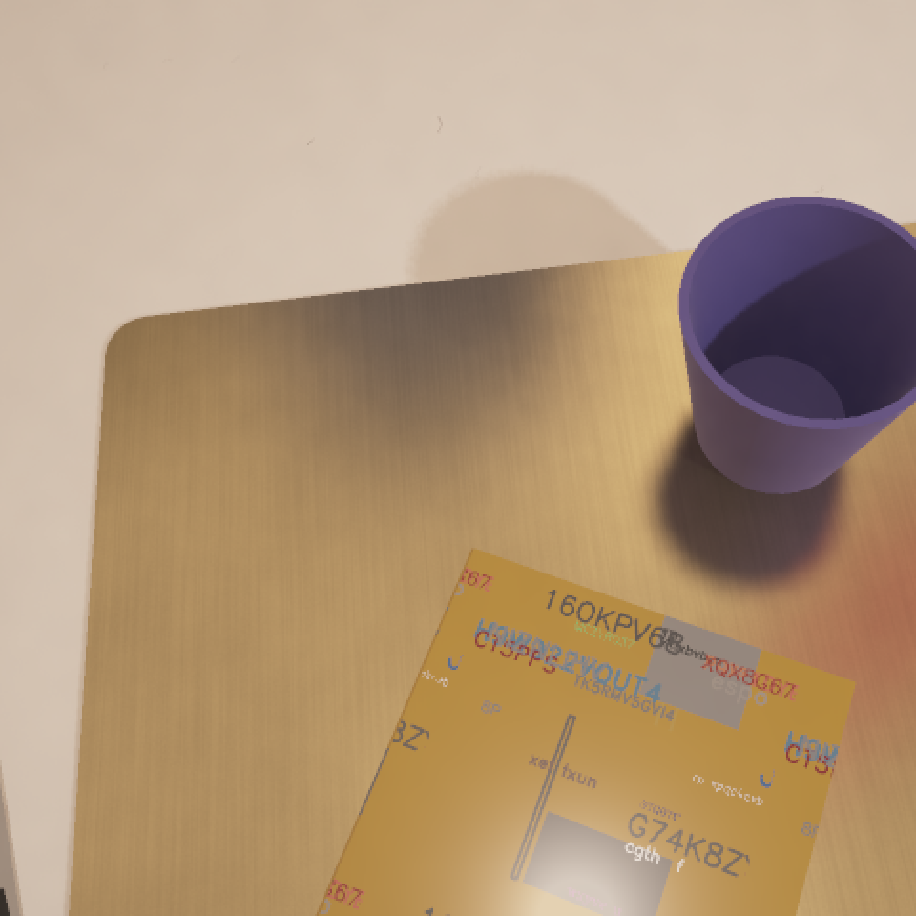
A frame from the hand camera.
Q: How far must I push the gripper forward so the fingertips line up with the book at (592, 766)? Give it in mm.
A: 180 mm.
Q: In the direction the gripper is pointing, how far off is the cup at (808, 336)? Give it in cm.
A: About 28.1 cm.
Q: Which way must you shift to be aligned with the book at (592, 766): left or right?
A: Right, I think.
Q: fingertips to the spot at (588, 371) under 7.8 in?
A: No.
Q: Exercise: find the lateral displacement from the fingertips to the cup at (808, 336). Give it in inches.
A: That's 3.7 in right.
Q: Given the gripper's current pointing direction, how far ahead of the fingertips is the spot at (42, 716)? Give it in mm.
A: 212 mm ahead.
